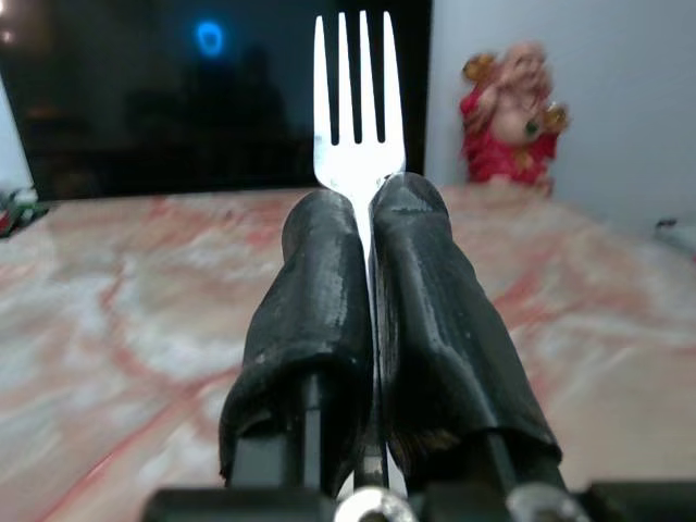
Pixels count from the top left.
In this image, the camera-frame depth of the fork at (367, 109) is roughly 11 centimeters.
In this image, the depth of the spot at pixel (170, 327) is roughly 38 centimeters.
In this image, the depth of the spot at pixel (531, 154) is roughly 123 centimeters.
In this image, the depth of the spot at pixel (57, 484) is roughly 24 centimeters.
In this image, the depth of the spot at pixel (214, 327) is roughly 38 centimeters.
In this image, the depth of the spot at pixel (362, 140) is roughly 11 centimeters.
